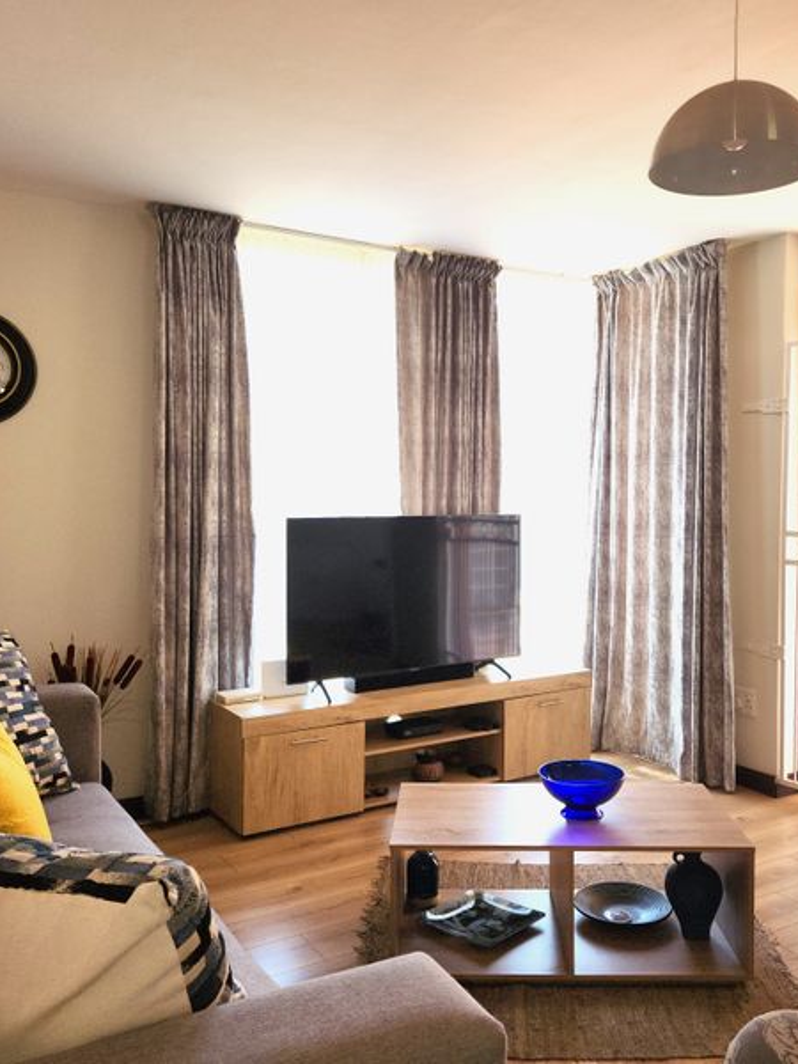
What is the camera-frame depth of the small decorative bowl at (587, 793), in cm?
279.8
